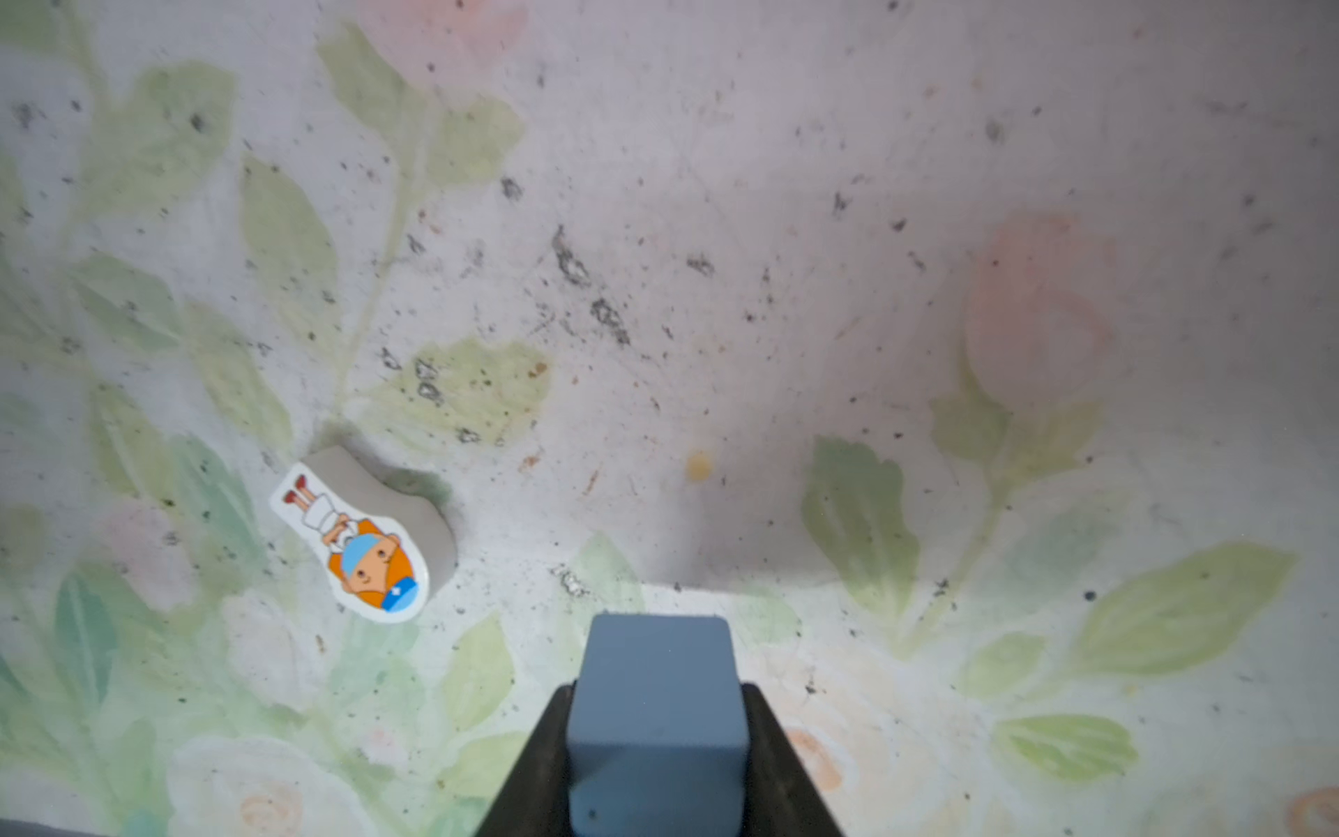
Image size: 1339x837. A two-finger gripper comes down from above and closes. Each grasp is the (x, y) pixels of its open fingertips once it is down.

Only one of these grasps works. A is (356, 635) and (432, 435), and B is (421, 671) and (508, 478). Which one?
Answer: A

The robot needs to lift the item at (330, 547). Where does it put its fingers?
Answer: [[271, 445], [489, 605]]

